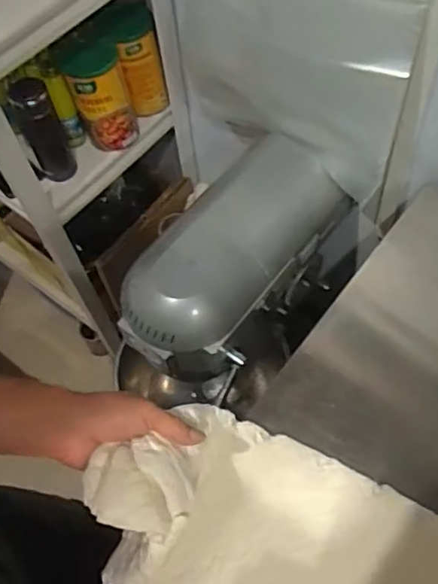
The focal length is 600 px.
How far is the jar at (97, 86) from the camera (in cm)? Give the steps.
Opposite edges: (80, 36), (115, 151)
Physical size ≈ 22.1 cm
Apparent size = √((115 - 80)² + (151 - 36)²) = 120 px
Distance from the camera = focal length × physical size / apparent size = 600 × 22.1 / 120 = 110.5 cm
